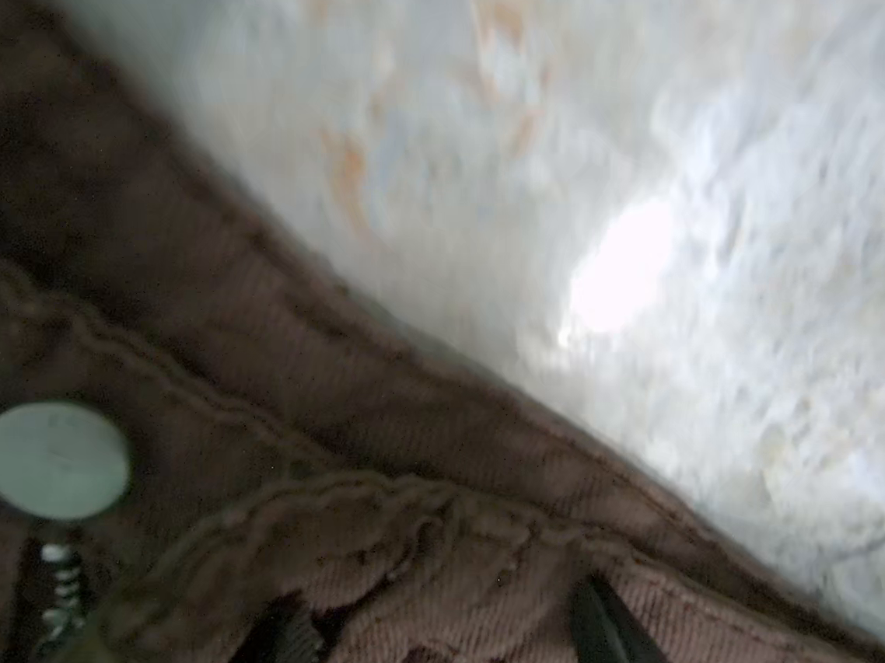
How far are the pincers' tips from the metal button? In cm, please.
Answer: Approximately 6.7 centimeters.
